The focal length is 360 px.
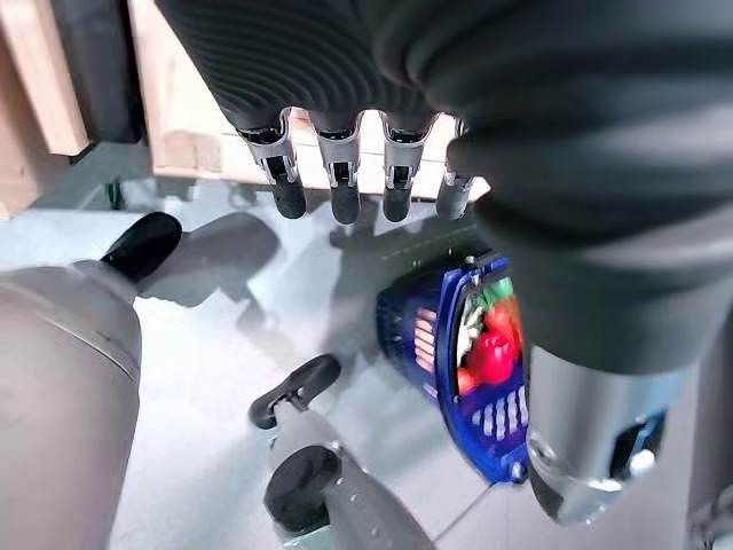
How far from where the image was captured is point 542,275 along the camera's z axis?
65mm

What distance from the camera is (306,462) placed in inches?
15.27

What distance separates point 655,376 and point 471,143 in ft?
0.17

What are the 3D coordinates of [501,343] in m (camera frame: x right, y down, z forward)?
(0.228, 0.084, 0.651)

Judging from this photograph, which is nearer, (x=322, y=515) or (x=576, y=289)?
(x=576, y=289)

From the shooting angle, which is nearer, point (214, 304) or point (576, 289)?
point (576, 289)

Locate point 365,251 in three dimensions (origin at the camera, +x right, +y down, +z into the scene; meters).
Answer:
(-0.020, -0.096, 0.758)

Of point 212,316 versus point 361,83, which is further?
point 212,316

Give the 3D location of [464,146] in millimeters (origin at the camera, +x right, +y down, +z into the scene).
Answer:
(17, -29, 68)

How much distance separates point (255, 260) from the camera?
676mm

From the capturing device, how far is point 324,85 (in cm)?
7.8

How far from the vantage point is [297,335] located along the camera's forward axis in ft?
2.38

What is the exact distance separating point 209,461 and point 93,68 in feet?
2.19

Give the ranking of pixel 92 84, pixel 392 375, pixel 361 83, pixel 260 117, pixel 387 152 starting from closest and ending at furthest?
pixel 361 83 < pixel 260 117 < pixel 387 152 < pixel 92 84 < pixel 392 375

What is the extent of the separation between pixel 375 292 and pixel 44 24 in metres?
0.63

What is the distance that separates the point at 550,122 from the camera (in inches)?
2.01

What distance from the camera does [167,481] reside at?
66.5cm

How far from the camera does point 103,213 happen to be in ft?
1.90

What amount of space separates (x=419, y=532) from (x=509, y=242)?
1.034 feet

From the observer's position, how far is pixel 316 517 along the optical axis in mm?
356

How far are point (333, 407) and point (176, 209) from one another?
498 millimetres

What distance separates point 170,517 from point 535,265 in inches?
33.43

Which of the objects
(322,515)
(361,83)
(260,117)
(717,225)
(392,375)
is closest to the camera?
(717,225)
